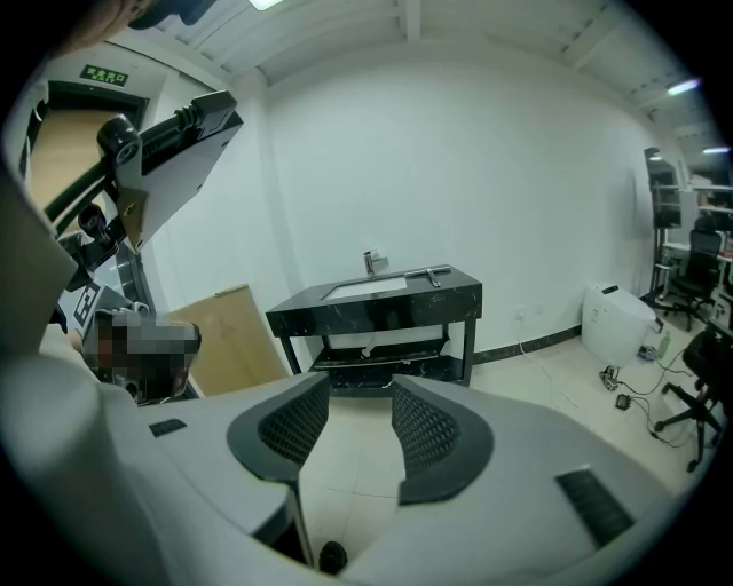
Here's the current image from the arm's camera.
depth of the faucet at (x=375, y=262):
1.089 m
range to the tabletop at (x=377, y=303):
0.659 m
point (x=233, y=153) to point (x=463, y=274) depth separation:
0.131 m
the squeegee at (x=433, y=275) depth estimate:
0.741 m
range to point (x=275, y=228):
1.004 m
